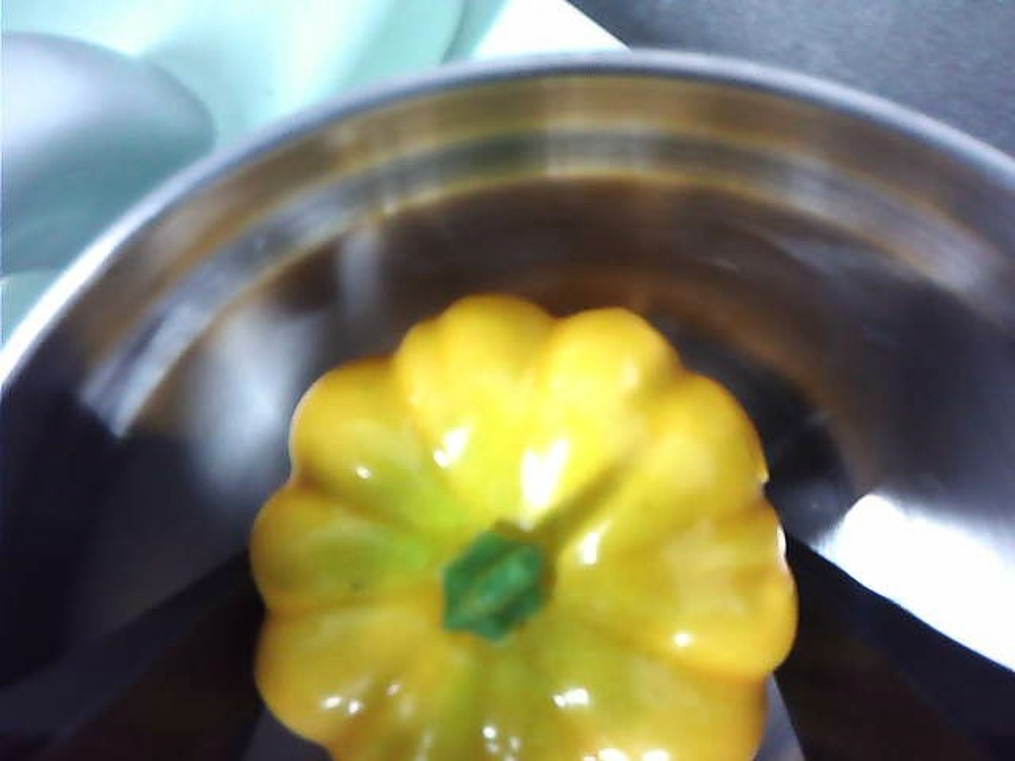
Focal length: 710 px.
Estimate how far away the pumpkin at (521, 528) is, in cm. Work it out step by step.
Real span: about 6.6 cm
Edge pixels: (254, 528), (779, 528)
Span in pixels = 779 - 254 = 525 px
Distance from the camera = focal length * real span / span in pixels = 710 * 6.6 / 525 = 8.9 cm
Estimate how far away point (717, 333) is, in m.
0.143
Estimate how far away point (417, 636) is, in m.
0.083
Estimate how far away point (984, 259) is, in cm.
11.6
